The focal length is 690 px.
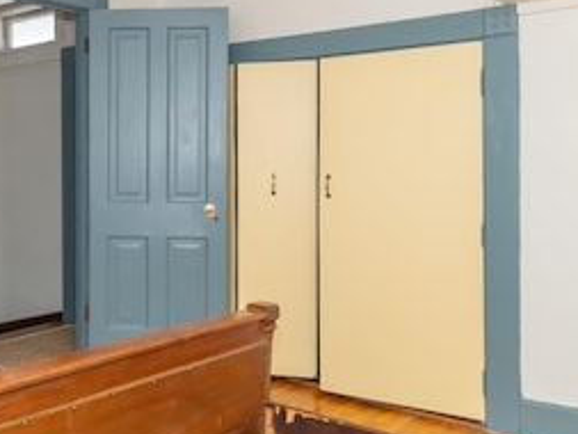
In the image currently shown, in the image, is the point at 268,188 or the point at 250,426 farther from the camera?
the point at 268,188

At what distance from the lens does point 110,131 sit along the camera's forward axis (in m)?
3.87

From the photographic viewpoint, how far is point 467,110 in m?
3.64

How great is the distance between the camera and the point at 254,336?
7.39ft

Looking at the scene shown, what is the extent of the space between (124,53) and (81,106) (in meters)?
0.43

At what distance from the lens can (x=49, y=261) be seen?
17.1ft

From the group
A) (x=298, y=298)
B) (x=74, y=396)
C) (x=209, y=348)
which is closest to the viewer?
(x=74, y=396)

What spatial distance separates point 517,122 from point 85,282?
2.40 m

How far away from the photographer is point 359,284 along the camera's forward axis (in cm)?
391

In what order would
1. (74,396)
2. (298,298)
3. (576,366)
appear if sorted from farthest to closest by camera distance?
(298,298), (576,366), (74,396)

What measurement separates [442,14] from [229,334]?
7.39 ft

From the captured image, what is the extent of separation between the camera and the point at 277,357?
4.16 metres

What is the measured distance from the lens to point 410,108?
3761 mm

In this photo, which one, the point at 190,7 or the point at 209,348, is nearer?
the point at 209,348

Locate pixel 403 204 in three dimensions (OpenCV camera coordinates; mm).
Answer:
(550, -67, 3790)

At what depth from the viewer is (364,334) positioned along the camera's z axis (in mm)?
3911

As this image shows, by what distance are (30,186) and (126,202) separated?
1.76 m

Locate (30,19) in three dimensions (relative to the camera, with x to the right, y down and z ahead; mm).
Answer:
(-2118, -1636, 5358)

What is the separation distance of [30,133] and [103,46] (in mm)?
1698

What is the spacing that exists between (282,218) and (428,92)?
104 cm

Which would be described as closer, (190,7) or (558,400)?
(558,400)

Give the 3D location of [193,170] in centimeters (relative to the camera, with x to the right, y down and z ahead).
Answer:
(-56, -27, 394)

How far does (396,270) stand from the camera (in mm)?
3822
